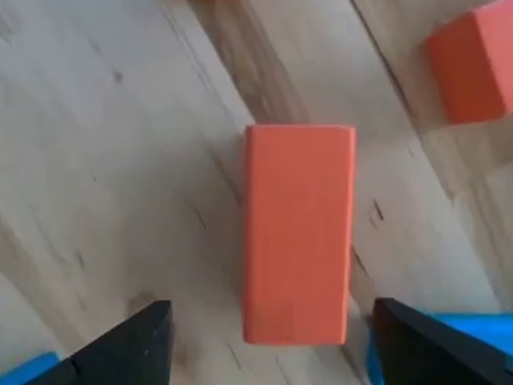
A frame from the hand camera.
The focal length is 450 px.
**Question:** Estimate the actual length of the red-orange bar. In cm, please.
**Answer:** 6.1 centimeters.

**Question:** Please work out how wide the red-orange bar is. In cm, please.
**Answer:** 2.9 centimeters.

